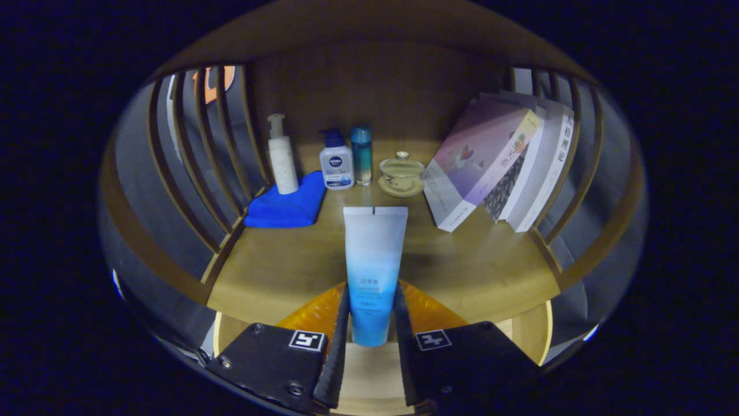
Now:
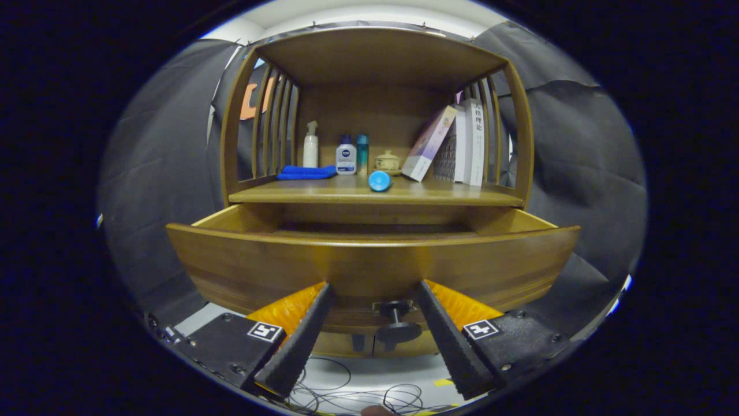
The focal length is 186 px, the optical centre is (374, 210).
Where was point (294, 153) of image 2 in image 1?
[260, 160]
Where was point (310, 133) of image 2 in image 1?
[276, 131]
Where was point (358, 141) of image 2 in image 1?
[354, 138]
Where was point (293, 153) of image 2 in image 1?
[259, 162]
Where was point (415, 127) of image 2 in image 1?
[447, 109]
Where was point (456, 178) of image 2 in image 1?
[501, 216]
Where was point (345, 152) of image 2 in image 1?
[334, 161]
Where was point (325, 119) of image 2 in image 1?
[295, 103]
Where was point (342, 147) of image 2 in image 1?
[328, 151]
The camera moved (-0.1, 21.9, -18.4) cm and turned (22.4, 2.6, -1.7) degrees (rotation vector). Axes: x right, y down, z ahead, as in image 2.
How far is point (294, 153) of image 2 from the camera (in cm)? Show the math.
Same point in image 1: (260, 160)
Lens distortion: too large to triangulate
Depth ≈ 52.8 cm
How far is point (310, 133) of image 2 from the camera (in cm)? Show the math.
Same point in image 1: (276, 131)
Lens distortion: too large to triangulate
Depth ≈ 49.9 cm
